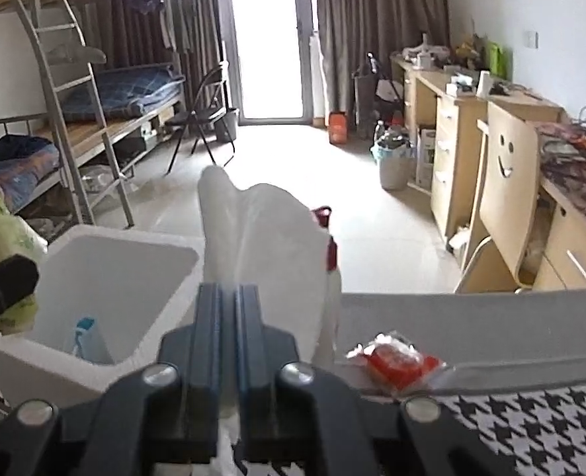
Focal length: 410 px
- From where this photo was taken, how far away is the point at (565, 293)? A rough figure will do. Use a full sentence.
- From where the picture was taken, the point at (565, 293) is about 50 centimeters away.
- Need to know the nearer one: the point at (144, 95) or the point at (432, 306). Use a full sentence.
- Checking the point at (144, 95) against the point at (432, 306), the one with less depth is the point at (432, 306).
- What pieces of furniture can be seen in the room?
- Bunk beds, desks, chairs
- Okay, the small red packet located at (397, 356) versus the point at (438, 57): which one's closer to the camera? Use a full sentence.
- In the comparison between the small red packet located at (397, 356) and the point at (438, 57), the closer to the camera is the small red packet located at (397, 356).
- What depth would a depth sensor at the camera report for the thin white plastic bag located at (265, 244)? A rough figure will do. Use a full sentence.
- The camera's distance to the thin white plastic bag located at (265, 244) comes out to 16 centimeters.
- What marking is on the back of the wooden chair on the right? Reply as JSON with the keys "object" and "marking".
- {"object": "wooden chair", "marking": "smiley face"}
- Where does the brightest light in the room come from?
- It comes from the glass door at the far end of the room.
